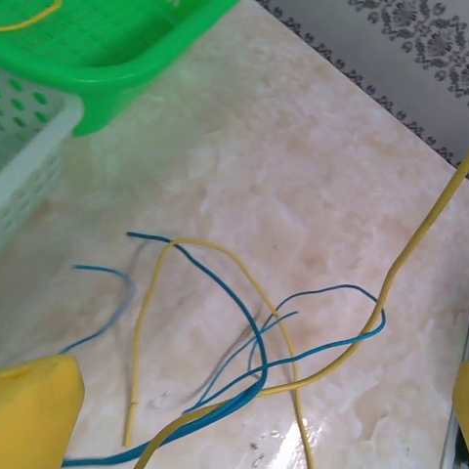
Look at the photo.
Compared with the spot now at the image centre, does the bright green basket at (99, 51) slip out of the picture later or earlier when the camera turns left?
Later.
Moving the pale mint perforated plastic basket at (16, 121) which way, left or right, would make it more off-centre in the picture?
Left.
